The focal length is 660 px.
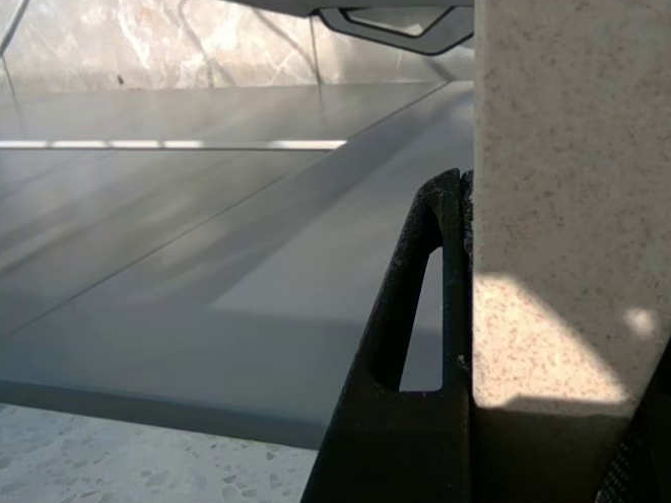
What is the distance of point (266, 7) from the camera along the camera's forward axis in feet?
2.560

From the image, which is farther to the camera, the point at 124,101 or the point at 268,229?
the point at 124,101

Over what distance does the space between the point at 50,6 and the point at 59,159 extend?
0.664 meters

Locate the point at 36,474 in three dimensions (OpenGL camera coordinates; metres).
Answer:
(-0.070, -0.053, -0.172)

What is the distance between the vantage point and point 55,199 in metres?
0.503

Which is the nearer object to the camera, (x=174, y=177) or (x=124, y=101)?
(x=174, y=177)

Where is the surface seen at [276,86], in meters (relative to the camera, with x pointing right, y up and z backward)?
(-0.090, 0.260, -1.052)

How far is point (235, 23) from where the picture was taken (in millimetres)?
1058

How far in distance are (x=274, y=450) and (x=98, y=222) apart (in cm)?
30.9

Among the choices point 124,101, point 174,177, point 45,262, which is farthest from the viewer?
point 124,101

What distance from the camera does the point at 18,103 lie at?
104.3 centimetres

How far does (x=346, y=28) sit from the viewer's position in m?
0.758

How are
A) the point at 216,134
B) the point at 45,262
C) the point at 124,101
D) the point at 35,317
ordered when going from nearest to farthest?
1. the point at 35,317
2. the point at 45,262
3. the point at 216,134
4. the point at 124,101

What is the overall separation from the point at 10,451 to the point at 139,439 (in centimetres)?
3.2

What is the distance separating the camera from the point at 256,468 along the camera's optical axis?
0.530ft

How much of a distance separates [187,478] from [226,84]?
1.004m

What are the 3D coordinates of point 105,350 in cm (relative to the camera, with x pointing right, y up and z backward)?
(-8.8, -3.8, -27.7)

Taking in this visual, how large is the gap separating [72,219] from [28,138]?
34.2 cm

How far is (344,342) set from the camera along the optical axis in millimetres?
258

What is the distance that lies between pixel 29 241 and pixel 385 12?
46.5cm

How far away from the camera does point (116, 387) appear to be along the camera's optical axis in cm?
25.0

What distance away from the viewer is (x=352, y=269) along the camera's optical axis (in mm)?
325

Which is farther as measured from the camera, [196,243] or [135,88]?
[135,88]
